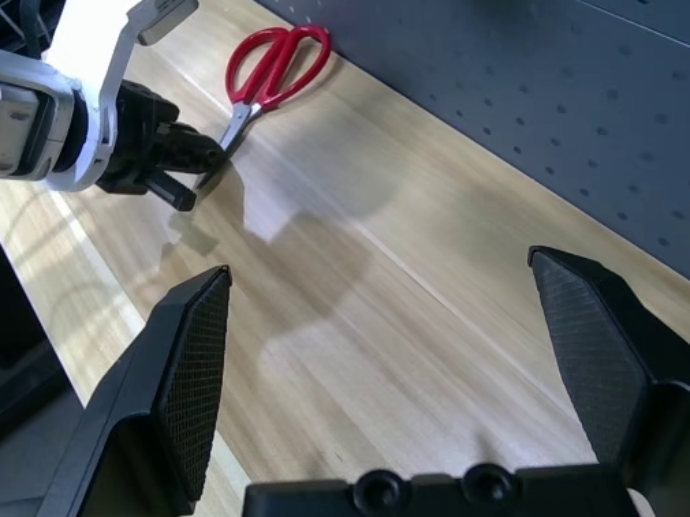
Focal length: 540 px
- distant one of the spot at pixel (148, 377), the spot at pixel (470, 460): spot at pixel (470, 460)
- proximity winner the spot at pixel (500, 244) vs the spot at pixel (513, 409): spot at pixel (513, 409)
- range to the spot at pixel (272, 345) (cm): 30
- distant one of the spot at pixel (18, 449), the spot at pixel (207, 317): spot at pixel (18, 449)
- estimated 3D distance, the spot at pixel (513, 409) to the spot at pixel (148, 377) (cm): 21
